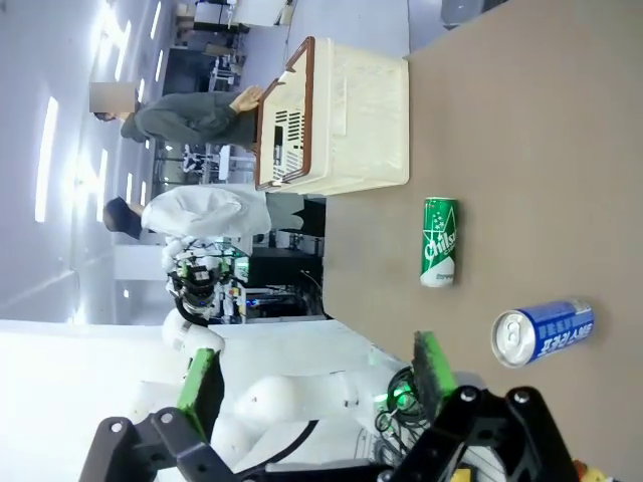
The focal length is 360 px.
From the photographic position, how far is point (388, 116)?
610 mm

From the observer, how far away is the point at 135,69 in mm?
4620

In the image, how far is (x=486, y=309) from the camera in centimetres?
47.1

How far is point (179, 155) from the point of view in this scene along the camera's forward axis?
18.061 ft

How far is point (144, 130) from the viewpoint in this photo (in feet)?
5.14

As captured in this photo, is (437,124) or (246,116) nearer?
(437,124)

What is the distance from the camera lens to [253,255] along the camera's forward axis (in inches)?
117.95

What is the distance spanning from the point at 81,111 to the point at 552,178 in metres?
4.31

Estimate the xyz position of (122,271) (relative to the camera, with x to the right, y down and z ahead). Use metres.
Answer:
(-2.883, 0.333, 4.665)

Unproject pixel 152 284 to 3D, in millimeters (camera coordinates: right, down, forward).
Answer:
(-2447, 521, 4807)

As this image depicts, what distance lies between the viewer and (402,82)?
2.020 feet

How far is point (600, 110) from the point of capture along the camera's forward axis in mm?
294

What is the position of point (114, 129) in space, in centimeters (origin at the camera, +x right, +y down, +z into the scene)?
(-296.7, -170.7, 437.4)

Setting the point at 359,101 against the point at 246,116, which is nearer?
the point at 359,101

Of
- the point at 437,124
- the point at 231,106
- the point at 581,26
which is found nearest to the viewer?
the point at 581,26

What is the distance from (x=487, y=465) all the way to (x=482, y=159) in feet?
1.90

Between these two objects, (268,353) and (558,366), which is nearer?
(558,366)

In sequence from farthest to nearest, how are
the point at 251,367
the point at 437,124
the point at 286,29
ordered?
the point at 286,29 → the point at 251,367 → the point at 437,124

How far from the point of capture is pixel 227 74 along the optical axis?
622.5 cm

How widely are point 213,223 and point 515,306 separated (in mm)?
1499

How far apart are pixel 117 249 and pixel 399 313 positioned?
198.97 inches

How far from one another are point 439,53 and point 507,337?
1.611 ft

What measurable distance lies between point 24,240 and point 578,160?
3.31 m
